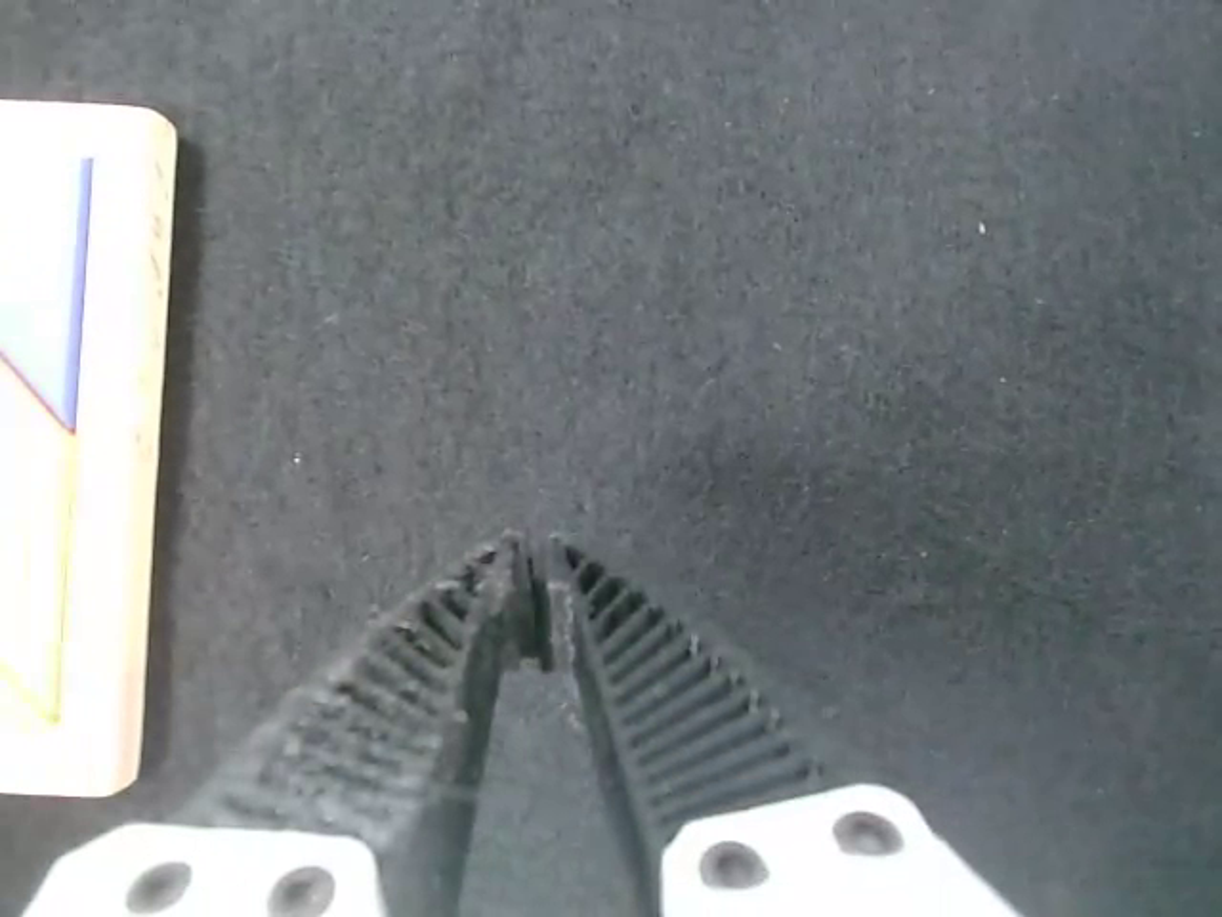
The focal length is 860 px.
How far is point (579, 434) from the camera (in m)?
0.16
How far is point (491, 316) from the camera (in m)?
0.16
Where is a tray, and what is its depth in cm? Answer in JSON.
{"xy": [115, 438], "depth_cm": 15.1}
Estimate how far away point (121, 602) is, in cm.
15.0
